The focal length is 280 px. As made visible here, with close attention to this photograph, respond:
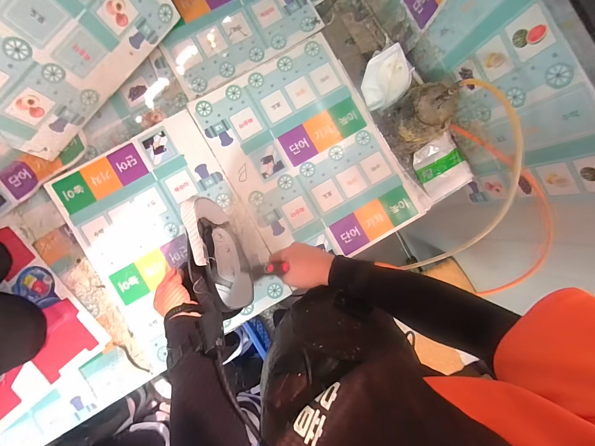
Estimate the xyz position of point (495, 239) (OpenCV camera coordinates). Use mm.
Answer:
(576, 47, 811)

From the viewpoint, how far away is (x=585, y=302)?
254mm

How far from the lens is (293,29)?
70.8 cm

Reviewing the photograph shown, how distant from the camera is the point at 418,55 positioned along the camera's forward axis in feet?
2.258

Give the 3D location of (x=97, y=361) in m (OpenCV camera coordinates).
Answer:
(-0.501, 0.347, 0.697)

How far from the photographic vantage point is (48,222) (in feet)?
2.282

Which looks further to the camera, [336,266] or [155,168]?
[155,168]

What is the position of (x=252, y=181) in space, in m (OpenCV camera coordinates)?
(-0.112, -0.105, 0.703)

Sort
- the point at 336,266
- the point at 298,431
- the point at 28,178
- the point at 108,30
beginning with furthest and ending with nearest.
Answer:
the point at 28,178
the point at 108,30
the point at 336,266
the point at 298,431

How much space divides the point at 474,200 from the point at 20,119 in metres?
1.103

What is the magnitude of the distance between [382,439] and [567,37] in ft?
1.963

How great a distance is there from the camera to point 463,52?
575mm

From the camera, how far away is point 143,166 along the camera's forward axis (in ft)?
2.276

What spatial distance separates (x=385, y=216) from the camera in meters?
0.703

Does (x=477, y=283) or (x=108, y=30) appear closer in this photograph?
(x=108, y=30)

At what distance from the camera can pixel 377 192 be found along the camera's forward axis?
704 mm

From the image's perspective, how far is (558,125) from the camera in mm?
489

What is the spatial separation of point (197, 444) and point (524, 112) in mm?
755

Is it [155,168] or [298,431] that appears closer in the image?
[298,431]

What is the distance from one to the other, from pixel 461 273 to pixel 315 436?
961 mm

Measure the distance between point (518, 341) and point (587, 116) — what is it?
16.30 inches

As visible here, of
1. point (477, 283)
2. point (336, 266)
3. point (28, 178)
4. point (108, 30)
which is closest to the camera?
point (336, 266)

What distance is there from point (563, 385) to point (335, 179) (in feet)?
1.817
